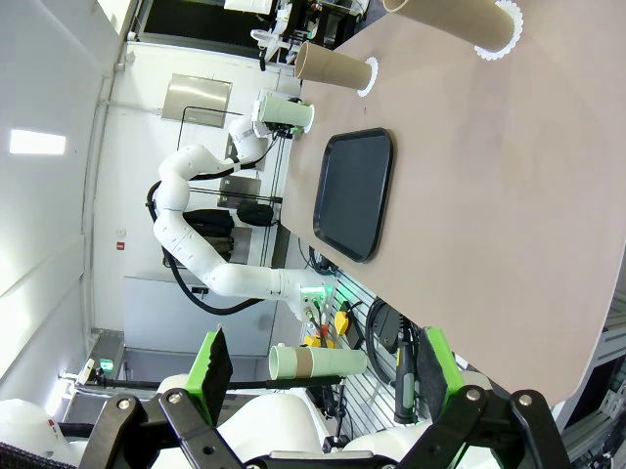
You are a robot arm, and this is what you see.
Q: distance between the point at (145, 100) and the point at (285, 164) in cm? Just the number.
210
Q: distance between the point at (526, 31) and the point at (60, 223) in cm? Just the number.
413
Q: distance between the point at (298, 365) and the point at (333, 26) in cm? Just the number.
329
